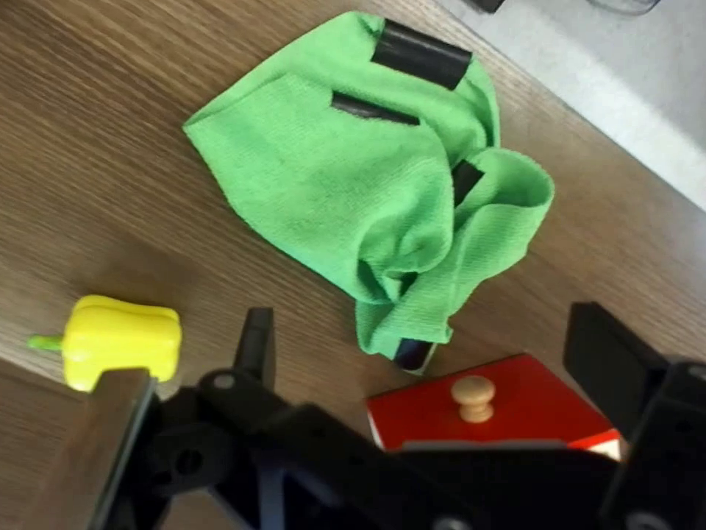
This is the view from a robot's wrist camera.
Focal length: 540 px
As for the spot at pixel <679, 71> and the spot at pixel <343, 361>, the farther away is the spot at pixel <679, 71>.
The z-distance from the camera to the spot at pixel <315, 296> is 12.9 inches.
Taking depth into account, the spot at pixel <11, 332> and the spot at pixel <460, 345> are 10.8 inches apart.
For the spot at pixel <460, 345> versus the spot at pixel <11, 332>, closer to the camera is the spot at pixel <11, 332>.
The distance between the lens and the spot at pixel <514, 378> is 13.6 inches.
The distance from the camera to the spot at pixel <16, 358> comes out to 12.2 inches.
